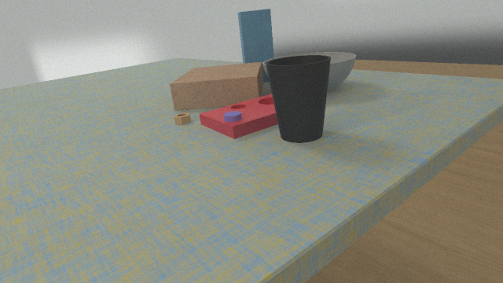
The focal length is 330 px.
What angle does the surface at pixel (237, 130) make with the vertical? Roughly 1 degree.
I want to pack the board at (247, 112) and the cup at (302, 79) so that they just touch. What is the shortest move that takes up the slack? Roughly 31 millimetres.
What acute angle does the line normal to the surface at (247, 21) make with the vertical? Roughly 90 degrees.
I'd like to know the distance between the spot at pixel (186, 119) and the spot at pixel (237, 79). Roughly 132 millimetres.
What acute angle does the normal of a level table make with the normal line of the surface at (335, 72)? Roughly 69 degrees.
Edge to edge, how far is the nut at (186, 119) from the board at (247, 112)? Roughly 26 millimetres.
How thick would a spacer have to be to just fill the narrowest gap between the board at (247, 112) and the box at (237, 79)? Roughly 19 millimetres.
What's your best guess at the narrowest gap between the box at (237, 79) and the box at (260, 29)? Roughly 8 millimetres.
